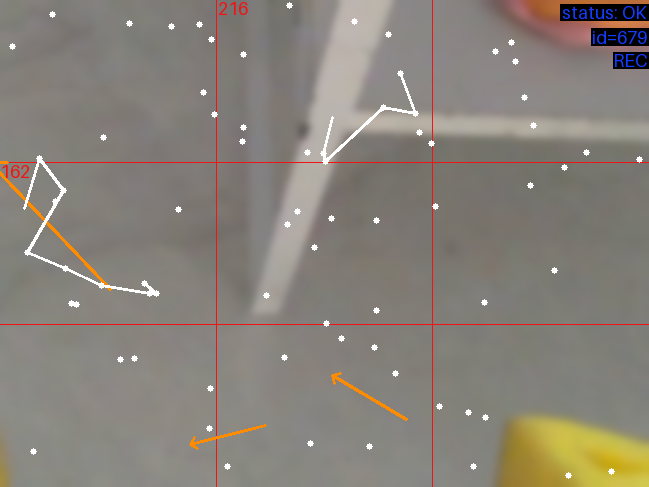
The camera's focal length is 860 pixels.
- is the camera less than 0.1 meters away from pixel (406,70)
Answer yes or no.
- No
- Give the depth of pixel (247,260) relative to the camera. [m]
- 0.375 meters from the camera.
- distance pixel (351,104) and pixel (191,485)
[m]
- Roughly 0.185 meters.
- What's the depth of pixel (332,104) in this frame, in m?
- 0.212 meters from the camera.
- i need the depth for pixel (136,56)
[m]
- It's roughly 0.405 meters from the lens.
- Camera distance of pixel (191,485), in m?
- Maybe 0.336 meters.
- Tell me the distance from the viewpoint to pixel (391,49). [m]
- 0.230 meters from the camera.
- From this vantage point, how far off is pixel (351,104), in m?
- 0.213 meters from the camera.
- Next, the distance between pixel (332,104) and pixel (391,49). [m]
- My estimate is 0.030 meters.
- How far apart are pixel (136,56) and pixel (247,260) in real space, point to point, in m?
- 0.116 meters
